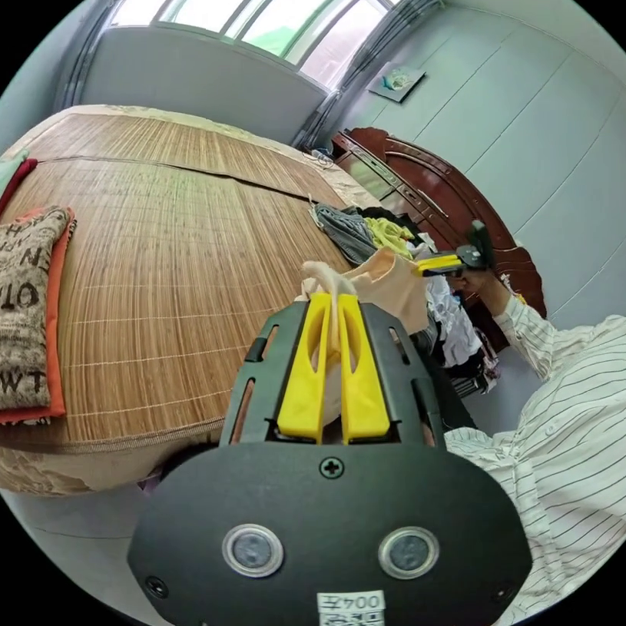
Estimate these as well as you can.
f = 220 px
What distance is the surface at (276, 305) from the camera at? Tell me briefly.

The surface at (276, 305) sits 1.7 feet from the camera.

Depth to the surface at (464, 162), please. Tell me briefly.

The camera is separated from the surface at (464, 162) by 4.2 feet.

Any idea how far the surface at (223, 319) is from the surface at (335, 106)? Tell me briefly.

As the crow flies, the surface at (223, 319) to the surface at (335, 106) is 10.1 feet.

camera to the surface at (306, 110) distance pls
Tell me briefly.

The estimated depth of the surface at (306, 110) from the camera is 6.4 feet.

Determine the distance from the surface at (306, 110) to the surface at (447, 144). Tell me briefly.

Going straight from the surface at (306, 110) to the surface at (447, 144) covers 5.7 feet.

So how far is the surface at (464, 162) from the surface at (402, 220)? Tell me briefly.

Between the surface at (464, 162) and the surface at (402, 220), the distance is 2.9 feet.

